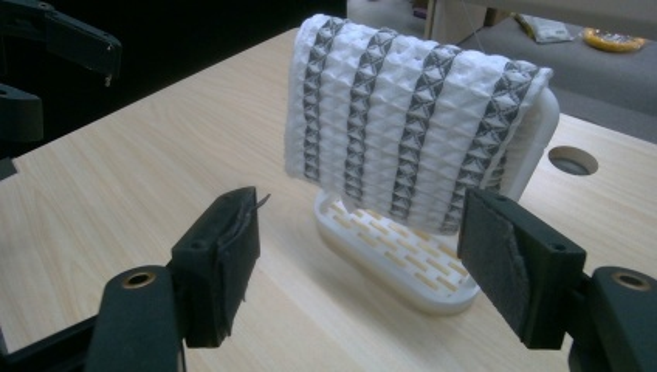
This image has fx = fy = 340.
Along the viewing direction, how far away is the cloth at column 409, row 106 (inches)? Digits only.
6.9
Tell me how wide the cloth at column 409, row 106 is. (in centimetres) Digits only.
13.7
